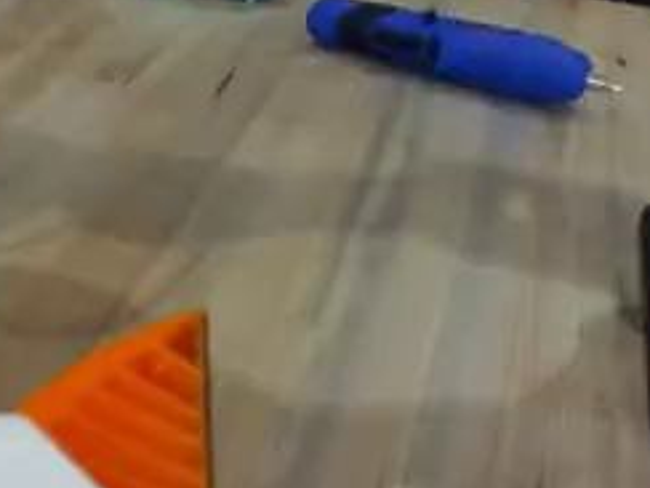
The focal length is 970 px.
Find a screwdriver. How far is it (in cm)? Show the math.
Pixel: (520, 65)
Edges: (308, 21), (616, 86)
Apparent size = √((616 − 308)² + (86 − 21)²) = 315 px
Real size ≈ 23.5 cm
Distance from the camera = focal length × real size / apparent size = 970 × 23.5 / 315 = 72.4 cm
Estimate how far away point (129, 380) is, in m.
0.16
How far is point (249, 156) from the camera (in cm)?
59.4
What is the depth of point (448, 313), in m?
0.48
